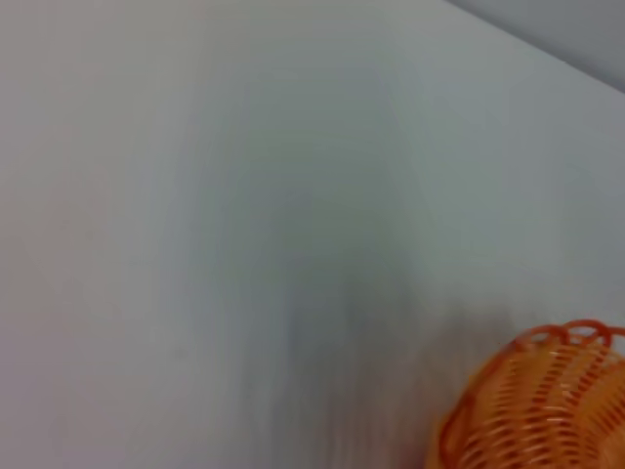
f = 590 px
Is the spot at pixel (348, 440) in excess of 100 mm from the lens? Write 1 for yes and 0 for no.
1
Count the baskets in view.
Just one
What's the depth of the spot at pixel (621, 83) in this frame in millimeters?
460 mm, roughly.
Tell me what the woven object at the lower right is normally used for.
Holding or carrying things
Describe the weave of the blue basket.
There's no blue basket in view; the woven one here is orange.
Need the closer of the basket near (537, 411) and the spot at pixel (283, 433) to the camera.
The spot at pixel (283, 433) is closest.
